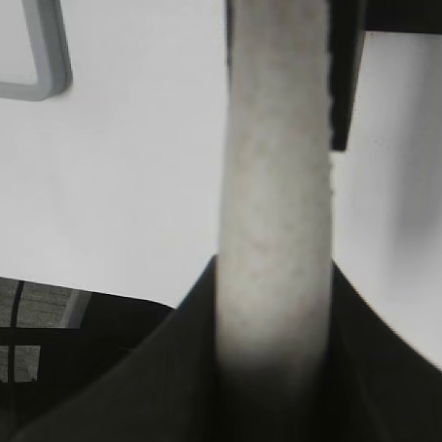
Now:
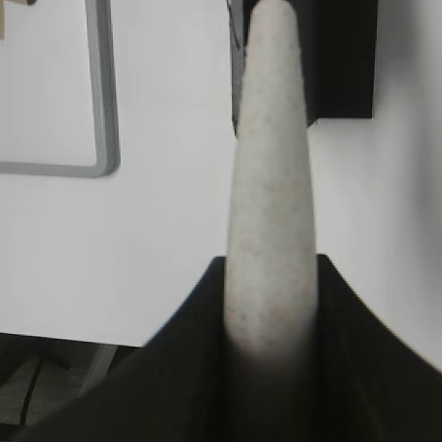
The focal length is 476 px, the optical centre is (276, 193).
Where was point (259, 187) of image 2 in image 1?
moved
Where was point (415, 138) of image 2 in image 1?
out of view
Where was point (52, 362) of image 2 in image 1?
hidden
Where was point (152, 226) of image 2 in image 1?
[123, 165]
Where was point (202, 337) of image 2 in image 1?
on the gripper
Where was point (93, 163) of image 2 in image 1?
[34, 81]
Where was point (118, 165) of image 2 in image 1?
[69, 85]
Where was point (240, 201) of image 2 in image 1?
moved
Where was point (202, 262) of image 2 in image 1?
[193, 213]
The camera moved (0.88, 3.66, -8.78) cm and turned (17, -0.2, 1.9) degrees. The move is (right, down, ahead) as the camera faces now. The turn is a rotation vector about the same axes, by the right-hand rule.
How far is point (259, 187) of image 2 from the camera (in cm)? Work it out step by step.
Same point in image 1: it moved, so can't triangulate
Depth ≈ 9.3 cm
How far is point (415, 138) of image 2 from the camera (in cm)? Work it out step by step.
Same point in image 1: out of view, so can't triangulate
Depth ≈ 27.4 cm
